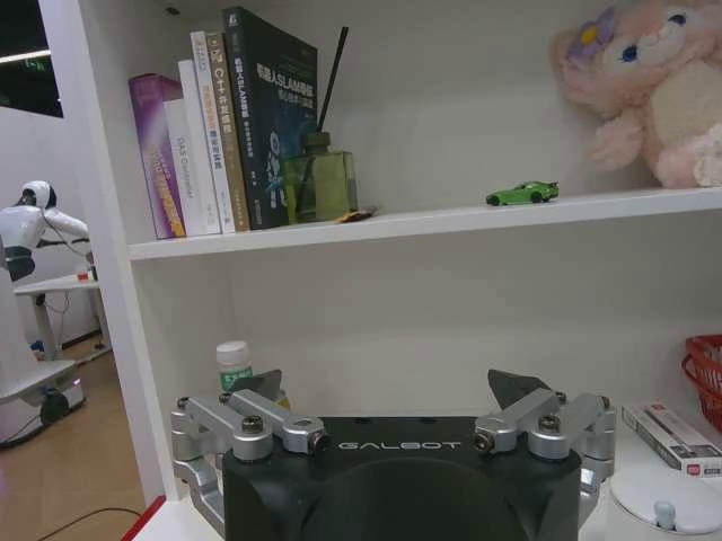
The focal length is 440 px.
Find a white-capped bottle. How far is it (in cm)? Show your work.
Pixel: (234, 367)
Edges: (218, 367), (251, 362)
Size in pixels = sqrt((251 - 218)^2 + (367 - 362)^2) = 33 px
Physical size: about 4.0 cm
Distance from the camera = focal length * physical size / size in pixels = 440 * 4.0 / 33 = 53.3 cm
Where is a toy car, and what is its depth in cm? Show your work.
Pixel: (522, 193)
Edges: (487, 195), (559, 191)
Size in pixels = sqrt((559 - 487)^2 + (195 - 191)^2) = 72 px
Physical size: about 8.0 cm
Distance from the camera = focal length * physical size / size in pixels = 440 * 8.0 / 72 = 48.9 cm
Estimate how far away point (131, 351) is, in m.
0.83
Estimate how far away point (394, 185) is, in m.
0.70
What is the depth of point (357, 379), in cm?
76.9
